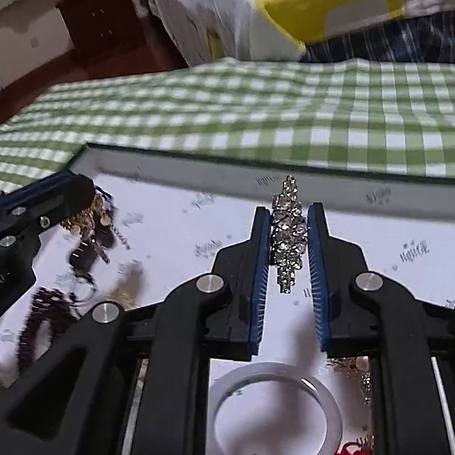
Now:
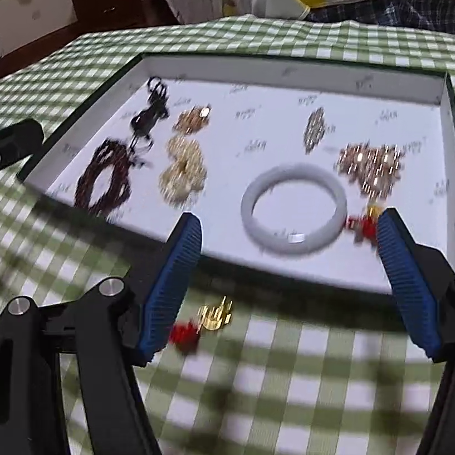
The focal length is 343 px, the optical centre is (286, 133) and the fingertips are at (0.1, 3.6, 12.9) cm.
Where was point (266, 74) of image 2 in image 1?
[239, 182]
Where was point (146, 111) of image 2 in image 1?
[86, 241]
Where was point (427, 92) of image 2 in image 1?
out of view
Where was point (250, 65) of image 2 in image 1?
[218, 170]
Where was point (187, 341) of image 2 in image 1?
out of view
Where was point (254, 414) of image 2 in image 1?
out of view
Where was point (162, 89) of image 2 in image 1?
[107, 202]
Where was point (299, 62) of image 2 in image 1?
[284, 170]
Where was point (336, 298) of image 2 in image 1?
out of view
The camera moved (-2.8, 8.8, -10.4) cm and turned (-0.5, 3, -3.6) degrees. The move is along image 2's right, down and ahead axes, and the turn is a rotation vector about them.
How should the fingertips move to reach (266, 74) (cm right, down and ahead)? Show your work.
Match in image 1: (239, 182)
Lens distortion: small
With the camera's turn undone = (239, 182) rotated by (0.5, -3, 3.6) degrees = (218, 176)
Shift in y = 176 - 74 = 102 px
Pixels from centre = 176 - 133 = 43 px
Depth = (focal length · move down - pixels from centre · move ahead) / shift = (343 · 8.8 - 43 · (-10.4)) / 102 = (3018.4 - (-447.2)) / 102 = 3465.6 / 102 = 34.0 cm
Right of the camera ≈ -2.0 cm
Down from the camera ≈ -6.0 cm
Offset = (right, down, depth) - fingertips = (-2.0, -6.0, 34.0) - (0.1, 3.6, 12.9) = (-2.1, -9.6, 21.1) cm
Would the fingertips close on that exact spot? no
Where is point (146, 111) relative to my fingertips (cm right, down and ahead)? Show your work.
Match in image 1: (86, 241)
Lens distortion: too large to triangulate
Estimated depth ≈ 30.6 cm
Right of the camera ≈ -13.3 cm
Down from the camera ≈ -2.1 cm
Offset = (right, down, depth) - fingertips = (-13.3, -2.1, 30.6) - (0.1, 3.6, 12.9) = (-13.4, -5.7, 17.7) cm
Would the fingertips close on that exact spot? no
